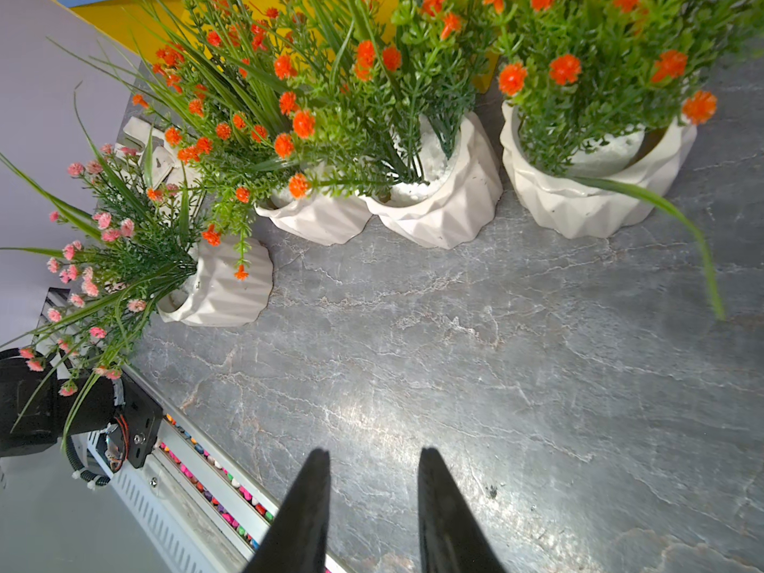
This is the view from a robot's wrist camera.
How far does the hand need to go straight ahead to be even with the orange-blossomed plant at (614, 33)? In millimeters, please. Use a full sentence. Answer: The approach depth from the fingertips to the orange-blossomed plant at (614, 33) is about 75 mm.
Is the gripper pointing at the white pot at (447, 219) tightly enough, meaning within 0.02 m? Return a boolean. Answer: false
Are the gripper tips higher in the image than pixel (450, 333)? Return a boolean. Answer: False.
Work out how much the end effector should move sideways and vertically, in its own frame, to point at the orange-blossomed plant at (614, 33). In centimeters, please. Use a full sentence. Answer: The alignment correction needed for the orange-blossomed plant at (614, 33) in the gripper frame is 7.9 cm to the right and 9.9 cm up.
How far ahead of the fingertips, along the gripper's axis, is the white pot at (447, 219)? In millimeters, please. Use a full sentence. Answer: Depth-wise, along the approach, the white pot at (447, 219) lies in front of the fingers by 151 mm.
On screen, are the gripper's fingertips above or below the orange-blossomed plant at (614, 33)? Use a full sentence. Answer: The gripper's fingertips appear below the orange-blossomed plant at (614, 33) in the image.
